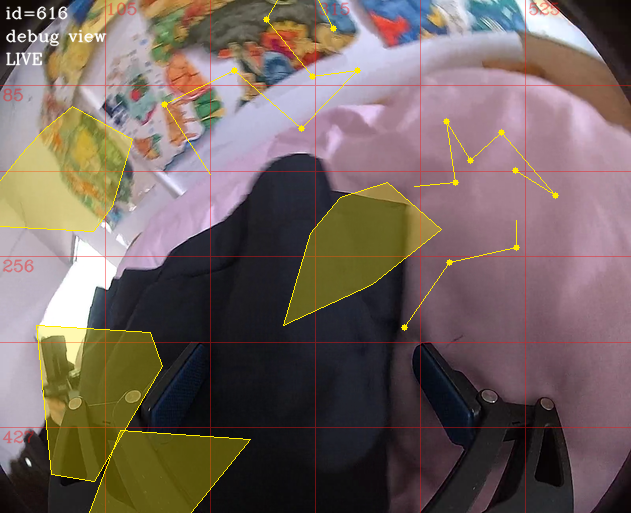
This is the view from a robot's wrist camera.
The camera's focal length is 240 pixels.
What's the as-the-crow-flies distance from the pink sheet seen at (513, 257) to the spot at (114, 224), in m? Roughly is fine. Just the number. 1.07
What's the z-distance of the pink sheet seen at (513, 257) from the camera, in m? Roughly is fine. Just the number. 0.07
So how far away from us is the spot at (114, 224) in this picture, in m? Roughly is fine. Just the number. 0.69
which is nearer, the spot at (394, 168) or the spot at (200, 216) spot at (394, 168)
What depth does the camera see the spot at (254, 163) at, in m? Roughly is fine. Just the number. 0.33
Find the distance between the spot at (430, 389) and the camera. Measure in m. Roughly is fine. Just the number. 0.08
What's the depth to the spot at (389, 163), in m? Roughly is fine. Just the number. 0.16
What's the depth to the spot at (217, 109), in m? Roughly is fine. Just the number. 0.34
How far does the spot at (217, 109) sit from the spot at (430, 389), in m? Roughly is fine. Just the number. 0.48
